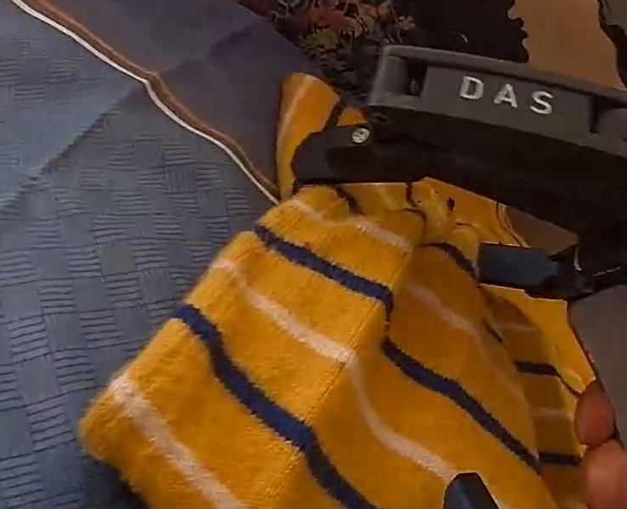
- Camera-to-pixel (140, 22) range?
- approx. 21.8 centimeters
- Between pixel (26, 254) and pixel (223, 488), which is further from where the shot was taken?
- pixel (26, 254)
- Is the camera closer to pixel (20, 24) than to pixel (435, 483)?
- no
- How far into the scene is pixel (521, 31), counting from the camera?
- approx. 24.2 centimeters
